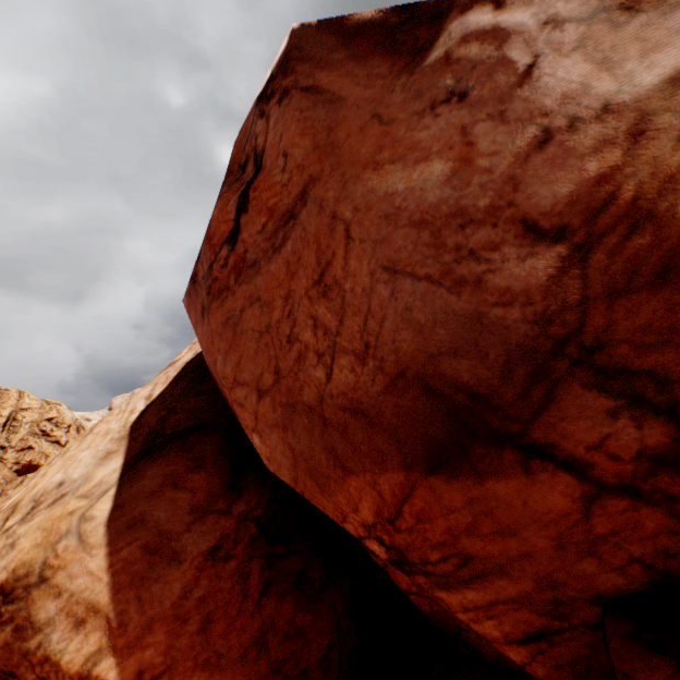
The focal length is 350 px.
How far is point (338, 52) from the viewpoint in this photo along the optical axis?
553 cm

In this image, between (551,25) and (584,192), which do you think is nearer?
(584,192)

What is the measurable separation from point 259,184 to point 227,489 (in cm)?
669

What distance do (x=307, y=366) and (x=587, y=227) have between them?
4.13 m

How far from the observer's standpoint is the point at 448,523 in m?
4.45

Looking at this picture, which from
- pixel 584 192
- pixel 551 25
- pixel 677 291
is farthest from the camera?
pixel 551 25

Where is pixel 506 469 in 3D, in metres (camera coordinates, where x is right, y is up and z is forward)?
(1.87, -1.46, 3.93)

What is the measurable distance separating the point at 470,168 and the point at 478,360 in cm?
219

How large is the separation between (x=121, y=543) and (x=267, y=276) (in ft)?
20.1

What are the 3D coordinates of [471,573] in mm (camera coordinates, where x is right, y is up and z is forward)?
(1776, -3166, 4708)

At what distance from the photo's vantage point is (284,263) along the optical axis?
6132 mm

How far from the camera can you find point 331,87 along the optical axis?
5.57m

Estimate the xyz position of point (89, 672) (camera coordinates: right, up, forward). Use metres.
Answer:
(-4.66, -6.20, 6.48)

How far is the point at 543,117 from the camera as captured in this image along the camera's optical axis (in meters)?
3.70

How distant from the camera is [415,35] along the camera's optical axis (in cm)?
480

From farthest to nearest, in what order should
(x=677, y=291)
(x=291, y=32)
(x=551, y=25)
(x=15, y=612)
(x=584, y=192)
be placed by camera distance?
1. (x=15, y=612)
2. (x=291, y=32)
3. (x=551, y=25)
4. (x=584, y=192)
5. (x=677, y=291)

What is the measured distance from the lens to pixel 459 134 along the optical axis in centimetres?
414

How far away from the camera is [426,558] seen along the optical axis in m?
4.87

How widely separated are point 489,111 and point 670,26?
5.42 feet

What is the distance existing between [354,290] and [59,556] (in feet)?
26.2

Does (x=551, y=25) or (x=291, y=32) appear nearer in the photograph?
(x=551, y=25)

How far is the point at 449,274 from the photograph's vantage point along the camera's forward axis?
3909mm

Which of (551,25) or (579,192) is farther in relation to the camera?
(551,25)
